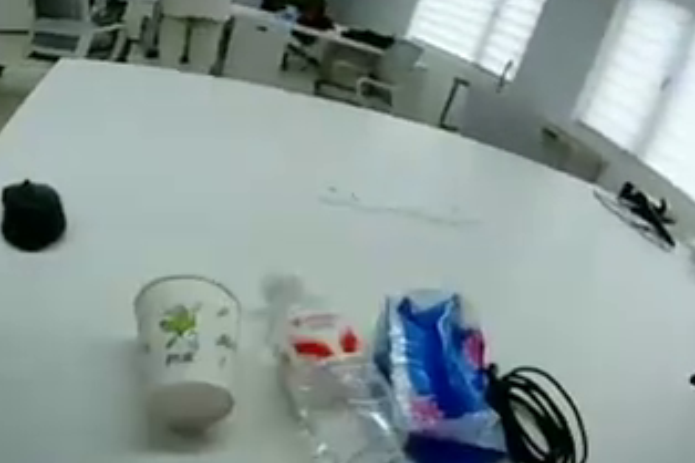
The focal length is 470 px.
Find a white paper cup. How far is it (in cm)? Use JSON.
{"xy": [187, 313], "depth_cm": 28.0}
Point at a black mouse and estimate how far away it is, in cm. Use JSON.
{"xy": [34, 220], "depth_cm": 36.7}
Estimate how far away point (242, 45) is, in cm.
297.5
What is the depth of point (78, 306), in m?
0.338
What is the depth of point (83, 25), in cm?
216.9
